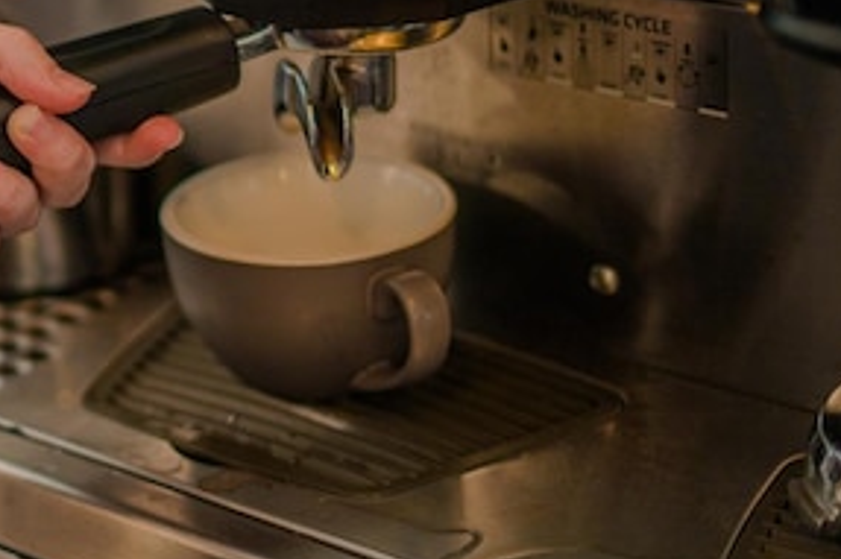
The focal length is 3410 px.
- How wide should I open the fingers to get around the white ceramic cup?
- 0.10 m
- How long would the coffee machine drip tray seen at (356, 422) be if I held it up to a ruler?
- 0.19 m
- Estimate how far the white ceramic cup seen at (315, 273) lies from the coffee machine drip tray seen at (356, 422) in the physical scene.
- 0.07 m
